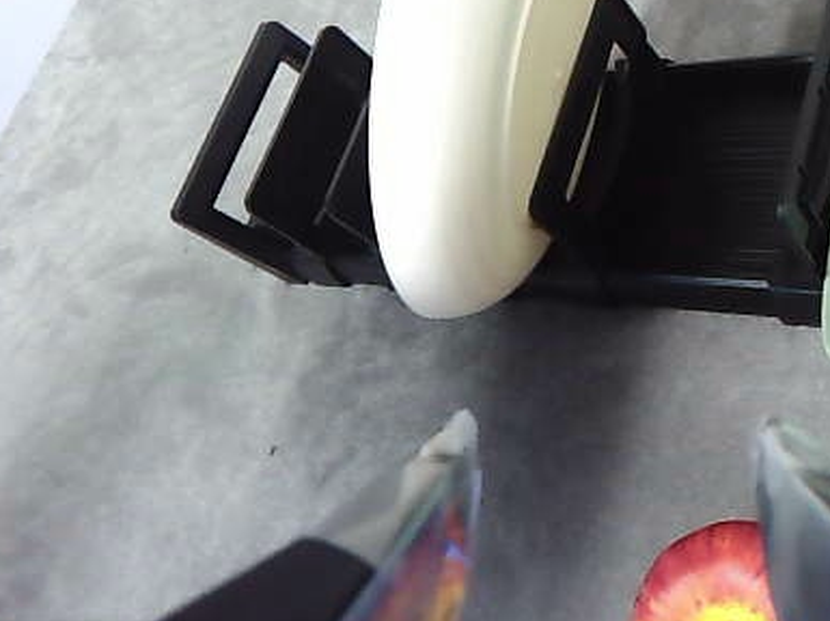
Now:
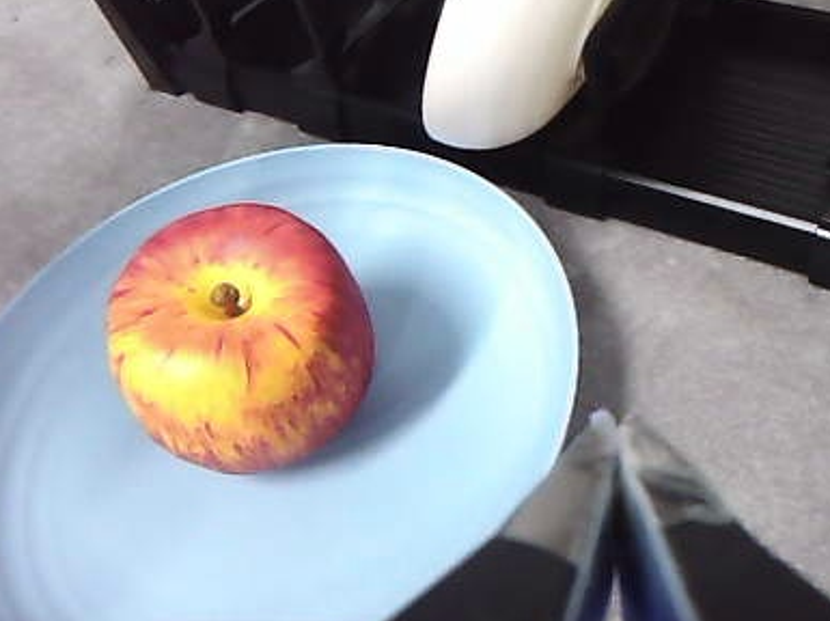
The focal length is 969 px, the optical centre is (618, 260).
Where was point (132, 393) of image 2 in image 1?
hidden
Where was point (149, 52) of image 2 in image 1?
[271, 264]
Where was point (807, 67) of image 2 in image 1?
[757, 108]
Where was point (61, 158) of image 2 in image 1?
[245, 361]
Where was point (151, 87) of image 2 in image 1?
[287, 283]
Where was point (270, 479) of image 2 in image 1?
hidden
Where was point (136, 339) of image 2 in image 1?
hidden
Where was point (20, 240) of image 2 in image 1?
[236, 436]
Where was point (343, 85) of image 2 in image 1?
hidden
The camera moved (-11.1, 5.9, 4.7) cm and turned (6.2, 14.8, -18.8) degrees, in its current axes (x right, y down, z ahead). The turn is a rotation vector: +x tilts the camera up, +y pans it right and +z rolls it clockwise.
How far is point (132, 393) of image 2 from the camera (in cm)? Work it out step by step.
In image 1: hidden, so can't triangulate
Estimated depth ≈ 25.6 cm
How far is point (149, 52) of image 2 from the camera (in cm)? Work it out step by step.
In image 1: (271, 264)
Lens distortion: small
Corrected for the turn = (271, 264) rotated by (-6.2, -14.8, 18.8) degrees = (-41, 203)
Parallax in x = -41 - 149 = -190 px
Pixels from centre = -41 - 618 = -659 px
Depth = (focal length · move right - pixels from centre · move ahead) / parallax = (969 · (-11.1) - (-659) · 4.7) / (-190) = (-10755.9 - (-3097.3)) / (-190) = -7658.6 / (-190) = 40.3 cm
